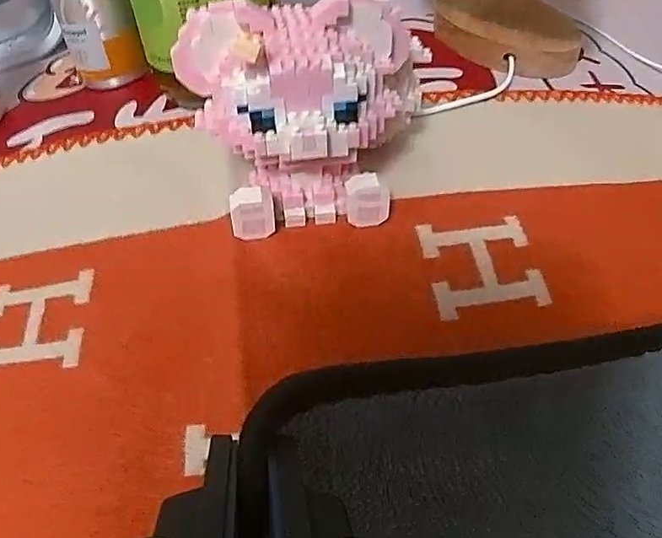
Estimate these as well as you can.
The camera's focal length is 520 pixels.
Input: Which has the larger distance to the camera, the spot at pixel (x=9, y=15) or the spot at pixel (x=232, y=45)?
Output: spot at pixel (x=9, y=15)
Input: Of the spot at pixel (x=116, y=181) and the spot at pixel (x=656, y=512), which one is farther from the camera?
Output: spot at pixel (x=116, y=181)
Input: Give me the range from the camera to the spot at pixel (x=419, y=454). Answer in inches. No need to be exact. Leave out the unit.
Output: 6
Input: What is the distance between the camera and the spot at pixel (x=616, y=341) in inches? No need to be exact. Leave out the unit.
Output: 7
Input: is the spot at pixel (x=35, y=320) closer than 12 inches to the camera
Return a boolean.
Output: true
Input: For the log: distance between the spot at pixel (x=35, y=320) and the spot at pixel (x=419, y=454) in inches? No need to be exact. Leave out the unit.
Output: 6
